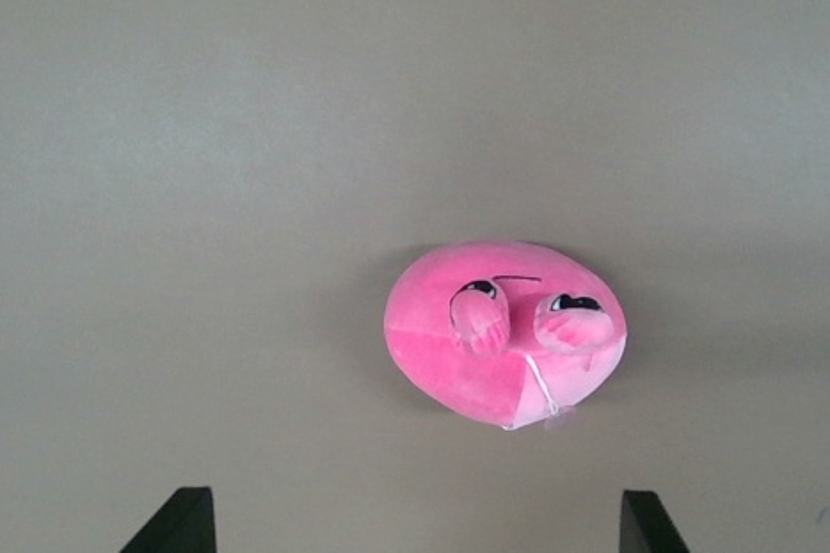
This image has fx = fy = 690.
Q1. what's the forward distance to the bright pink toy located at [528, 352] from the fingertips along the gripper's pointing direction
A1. 34.5 cm

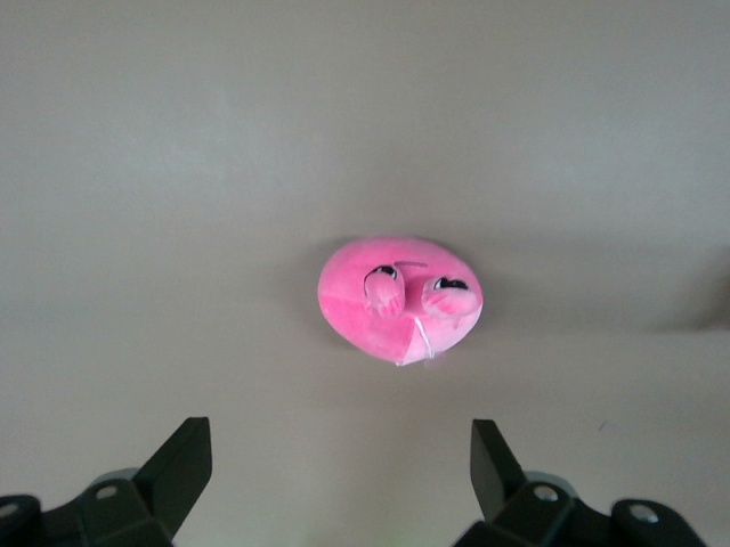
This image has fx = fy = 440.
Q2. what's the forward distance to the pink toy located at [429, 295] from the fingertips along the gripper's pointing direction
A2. 29.4 cm

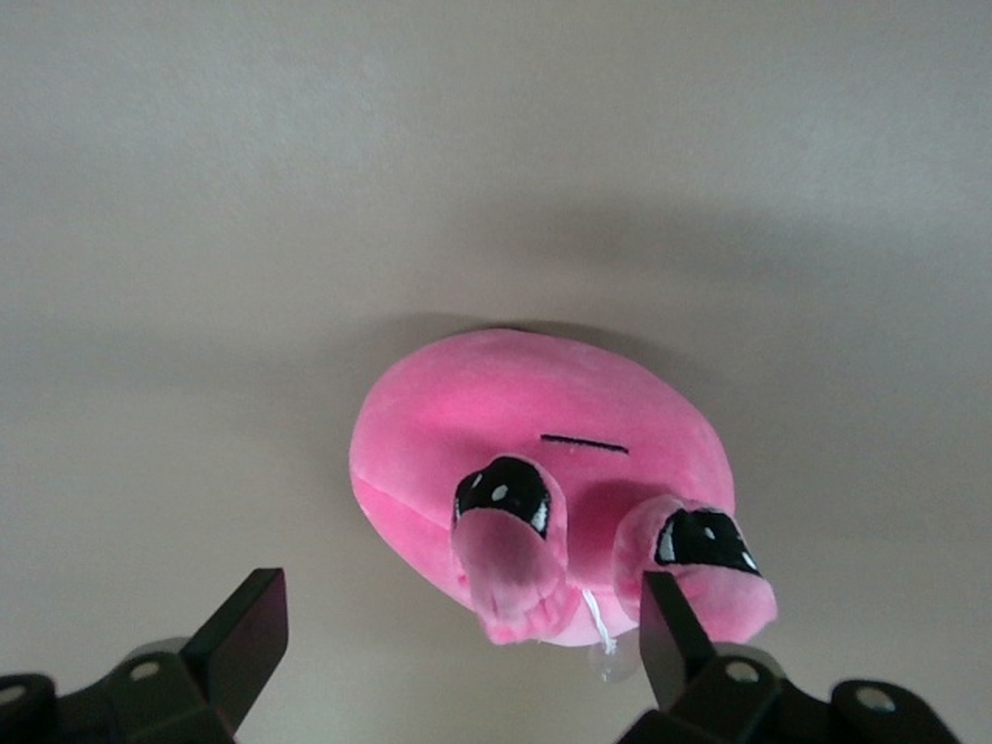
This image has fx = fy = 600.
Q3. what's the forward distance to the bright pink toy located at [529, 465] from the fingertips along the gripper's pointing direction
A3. 5.5 cm

